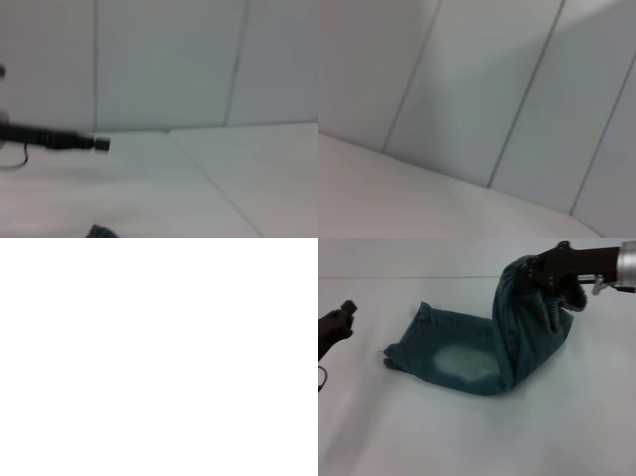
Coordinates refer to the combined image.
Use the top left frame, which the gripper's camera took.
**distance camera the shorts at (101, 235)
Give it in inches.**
16.1 in

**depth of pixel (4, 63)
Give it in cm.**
67.9 cm

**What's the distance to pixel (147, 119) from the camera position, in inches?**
33.1 in

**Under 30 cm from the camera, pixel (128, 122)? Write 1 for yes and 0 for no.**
0

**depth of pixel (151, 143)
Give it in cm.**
79.0 cm

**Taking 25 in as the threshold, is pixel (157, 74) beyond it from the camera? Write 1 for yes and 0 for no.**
1

